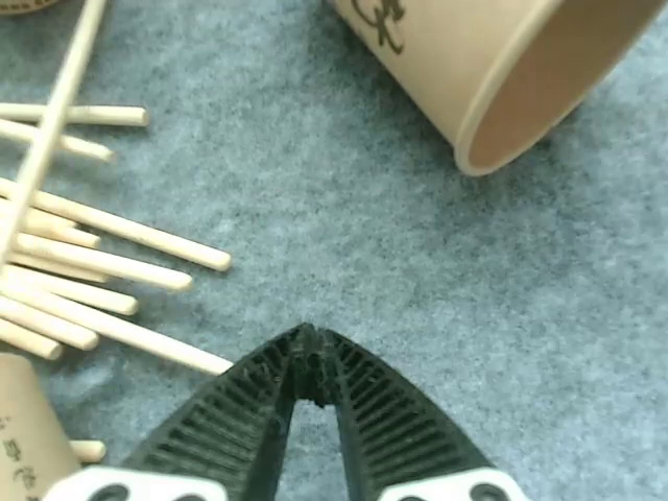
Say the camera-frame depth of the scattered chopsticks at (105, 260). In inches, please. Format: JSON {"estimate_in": 5.6}
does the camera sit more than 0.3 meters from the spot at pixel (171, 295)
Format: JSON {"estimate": false}
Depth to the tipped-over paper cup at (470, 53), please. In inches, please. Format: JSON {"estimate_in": 3.4}
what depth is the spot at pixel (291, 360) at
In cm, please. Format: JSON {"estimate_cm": 10.9}
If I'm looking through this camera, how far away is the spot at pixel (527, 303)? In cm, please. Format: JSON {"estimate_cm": 13.5}
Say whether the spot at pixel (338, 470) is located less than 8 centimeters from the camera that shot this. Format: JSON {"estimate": false}
